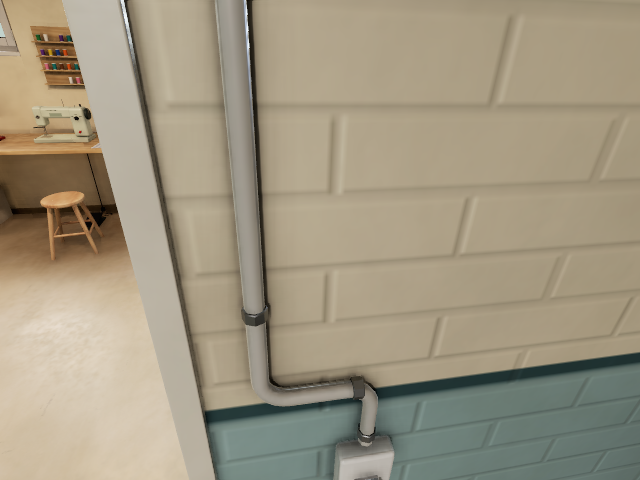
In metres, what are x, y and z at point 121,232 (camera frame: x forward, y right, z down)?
(3.297, -1.808, -0.068)

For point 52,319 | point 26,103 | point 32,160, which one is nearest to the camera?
point 52,319

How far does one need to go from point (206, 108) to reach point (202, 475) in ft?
1.340

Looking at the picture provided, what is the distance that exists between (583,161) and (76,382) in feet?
7.526

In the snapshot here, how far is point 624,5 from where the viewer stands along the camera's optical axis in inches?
10.12

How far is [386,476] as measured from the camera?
456mm

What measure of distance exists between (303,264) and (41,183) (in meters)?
4.175

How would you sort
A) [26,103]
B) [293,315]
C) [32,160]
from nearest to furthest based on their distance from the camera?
[293,315], [26,103], [32,160]

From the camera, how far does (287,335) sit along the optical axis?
0.351 meters

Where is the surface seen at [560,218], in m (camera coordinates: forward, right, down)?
(0.341, 0.226, -0.020)

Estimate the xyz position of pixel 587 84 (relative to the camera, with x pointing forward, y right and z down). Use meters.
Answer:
(0.281, 0.208, -0.121)

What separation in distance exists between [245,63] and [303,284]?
184 millimetres

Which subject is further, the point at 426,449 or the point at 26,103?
the point at 26,103

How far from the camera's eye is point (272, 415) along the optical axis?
404mm

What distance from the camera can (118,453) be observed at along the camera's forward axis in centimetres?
155.6

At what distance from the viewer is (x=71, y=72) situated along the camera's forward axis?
121.65 inches

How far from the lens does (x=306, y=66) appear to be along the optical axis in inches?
9.44

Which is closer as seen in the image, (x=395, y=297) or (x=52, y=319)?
(x=395, y=297)

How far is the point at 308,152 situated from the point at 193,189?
0.089 meters

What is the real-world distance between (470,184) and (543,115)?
0.074m

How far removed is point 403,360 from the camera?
39.8 centimetres

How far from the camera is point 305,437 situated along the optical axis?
0.434m

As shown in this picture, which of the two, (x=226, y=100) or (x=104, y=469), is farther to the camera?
(x=104, y=469)
